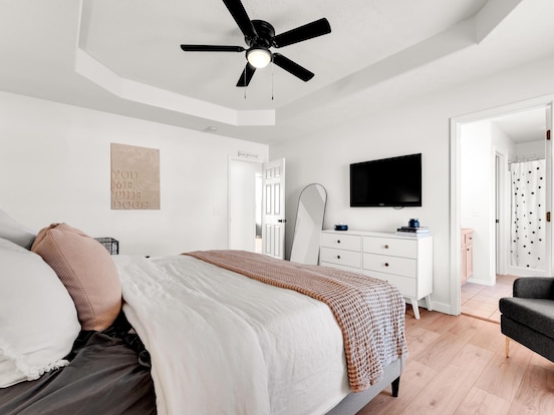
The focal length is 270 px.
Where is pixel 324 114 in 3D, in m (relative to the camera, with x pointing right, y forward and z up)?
(0.65, 3.63, 1.25)

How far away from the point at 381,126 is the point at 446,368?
2.74 m

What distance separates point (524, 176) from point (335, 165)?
319cm

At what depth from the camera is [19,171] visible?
10.5 feet

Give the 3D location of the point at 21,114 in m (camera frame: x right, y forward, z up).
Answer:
(-2.84, 3.19, 1.03)

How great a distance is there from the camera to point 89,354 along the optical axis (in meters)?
0.91

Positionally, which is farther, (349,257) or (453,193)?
(349,257)

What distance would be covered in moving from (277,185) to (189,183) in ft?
4.87

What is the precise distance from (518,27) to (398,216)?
6.67 ft

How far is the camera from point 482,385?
169 centimetres

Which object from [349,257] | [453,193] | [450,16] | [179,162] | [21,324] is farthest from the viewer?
[179,162]

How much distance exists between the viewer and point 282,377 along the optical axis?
0.98 metres

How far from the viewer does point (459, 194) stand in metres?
2.80

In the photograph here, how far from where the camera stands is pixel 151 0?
6.62 feet

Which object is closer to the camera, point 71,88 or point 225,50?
point 225,50

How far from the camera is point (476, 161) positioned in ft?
13.2

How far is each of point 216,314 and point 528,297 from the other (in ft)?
7.73

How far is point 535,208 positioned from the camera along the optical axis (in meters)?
4.12

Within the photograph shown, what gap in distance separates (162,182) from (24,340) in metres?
3.55

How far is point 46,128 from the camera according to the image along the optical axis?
131 inches

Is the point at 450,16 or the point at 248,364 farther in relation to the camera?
the point at 450,16

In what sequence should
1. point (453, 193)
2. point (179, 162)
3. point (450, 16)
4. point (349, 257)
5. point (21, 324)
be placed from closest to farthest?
point (21, 324)
point (450, 16)
point (453, 193)
point (349, 257)
point (179, 162)

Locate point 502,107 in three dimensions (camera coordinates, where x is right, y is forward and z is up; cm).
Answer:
(214, 247, 95)
